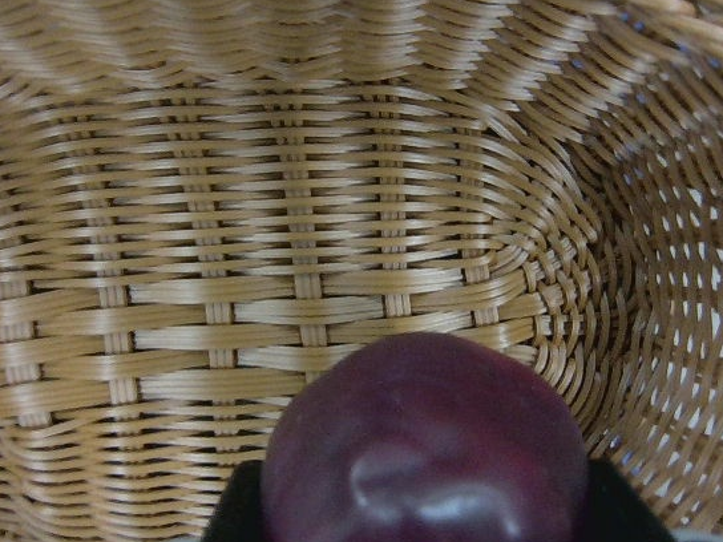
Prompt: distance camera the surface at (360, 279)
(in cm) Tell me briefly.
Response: The camera sees the surface at (360, 279) at a depth of 21.5 cm.

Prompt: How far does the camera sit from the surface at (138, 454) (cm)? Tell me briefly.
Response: Along the camera's viewing axis, the surface at (138, 454) is 22.0 cm out.

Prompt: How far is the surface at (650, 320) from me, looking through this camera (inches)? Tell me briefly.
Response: From the lens, the surface at (650, 320) is about 8.8 in away.

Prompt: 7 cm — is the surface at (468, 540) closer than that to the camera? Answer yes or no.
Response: No

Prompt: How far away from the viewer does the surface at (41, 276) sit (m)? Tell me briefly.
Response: The estimated depth of the surface at (41, 276) from the camera is 0.208 m.

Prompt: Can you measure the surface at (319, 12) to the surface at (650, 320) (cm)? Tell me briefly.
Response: The real-world distance between the surface at (319, 12) and the surface at (650, 320) is approximately 15.7 cm.

